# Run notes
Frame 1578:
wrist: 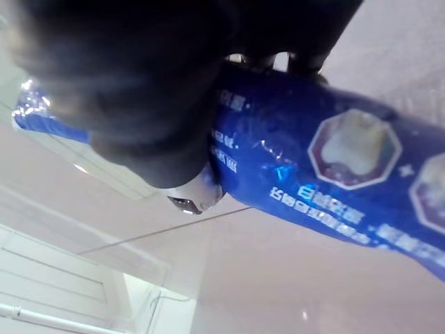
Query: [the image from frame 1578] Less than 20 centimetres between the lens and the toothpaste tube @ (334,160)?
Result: yes
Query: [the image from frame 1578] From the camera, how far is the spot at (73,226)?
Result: 78.8 centimetres
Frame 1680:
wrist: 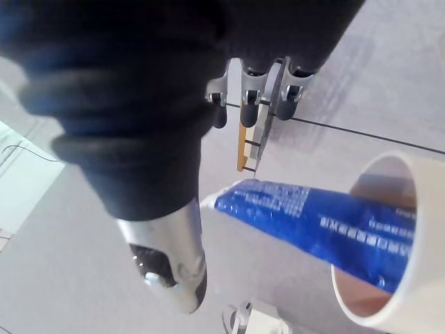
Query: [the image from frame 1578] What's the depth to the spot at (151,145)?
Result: 6.9 centimetres
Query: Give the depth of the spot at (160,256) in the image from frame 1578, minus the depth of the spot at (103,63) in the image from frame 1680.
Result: 73.9 centimetres
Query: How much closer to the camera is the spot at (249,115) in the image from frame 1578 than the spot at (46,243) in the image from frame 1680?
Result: 69.5 centimetres
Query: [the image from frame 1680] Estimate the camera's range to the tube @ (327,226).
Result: 7.3 centimetres
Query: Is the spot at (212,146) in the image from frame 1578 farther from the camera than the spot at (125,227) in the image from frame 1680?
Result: yes
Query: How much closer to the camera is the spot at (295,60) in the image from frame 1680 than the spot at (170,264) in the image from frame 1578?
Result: 72.6 centimetres
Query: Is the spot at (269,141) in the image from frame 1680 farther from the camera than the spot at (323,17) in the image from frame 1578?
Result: yes
